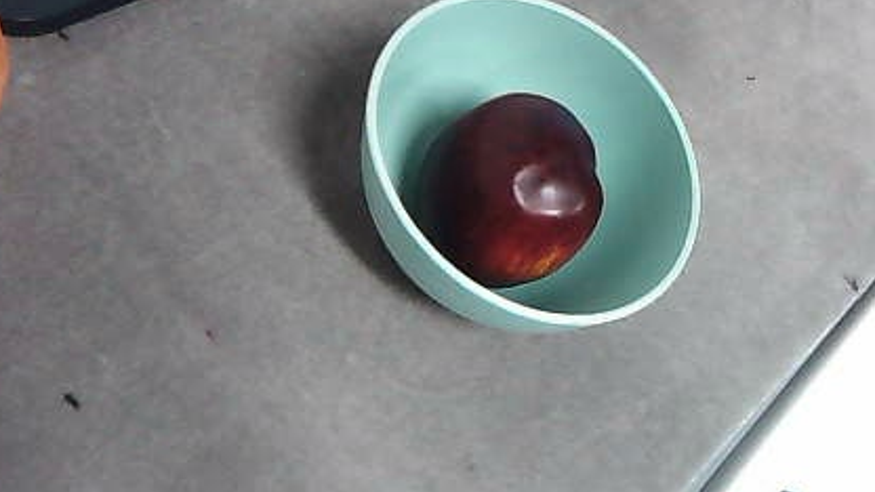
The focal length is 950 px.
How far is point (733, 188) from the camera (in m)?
0.421
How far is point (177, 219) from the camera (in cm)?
30.7
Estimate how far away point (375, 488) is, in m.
0.305
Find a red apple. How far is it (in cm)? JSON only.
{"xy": [510, 183], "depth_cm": 30.0}
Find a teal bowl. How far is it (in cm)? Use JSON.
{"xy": [476, 47], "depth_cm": 34.2}
